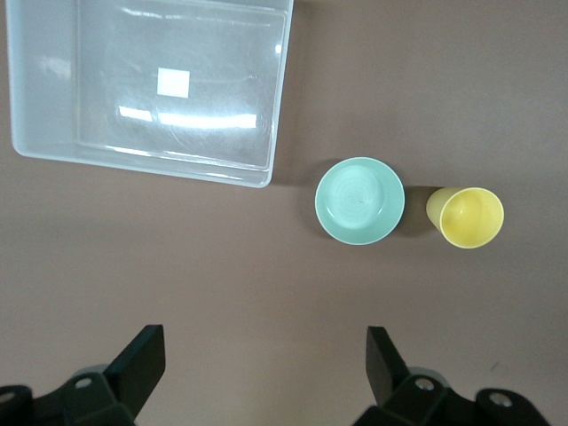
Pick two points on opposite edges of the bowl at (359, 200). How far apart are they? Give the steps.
Real size ≈ 12.4 cm
Opposite edges: (314, 201), (405, 201)
Size in pixels = 405 - 314 = 91 px
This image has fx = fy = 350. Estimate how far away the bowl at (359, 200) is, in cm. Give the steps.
Depth = focal length * real size / size in pixels = 350 * 12.4 / 91 = 47.7 cm
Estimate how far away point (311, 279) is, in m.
0.537
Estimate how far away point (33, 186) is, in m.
0.529
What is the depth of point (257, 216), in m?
0.521
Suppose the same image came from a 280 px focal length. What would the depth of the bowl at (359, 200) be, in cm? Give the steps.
Depth = focal length * real size / size in pixels = 280 * 12.4 / 91 = 38.2 cm
